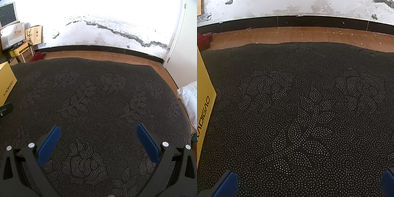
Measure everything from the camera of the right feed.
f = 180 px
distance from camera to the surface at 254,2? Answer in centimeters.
131.7 cm
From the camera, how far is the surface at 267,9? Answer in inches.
54.0 in
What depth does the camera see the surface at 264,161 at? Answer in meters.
0.204 m
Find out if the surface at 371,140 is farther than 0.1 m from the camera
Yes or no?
Yes
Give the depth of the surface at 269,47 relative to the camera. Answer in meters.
0.384 m
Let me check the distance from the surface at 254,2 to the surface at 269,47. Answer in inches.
47.4 in
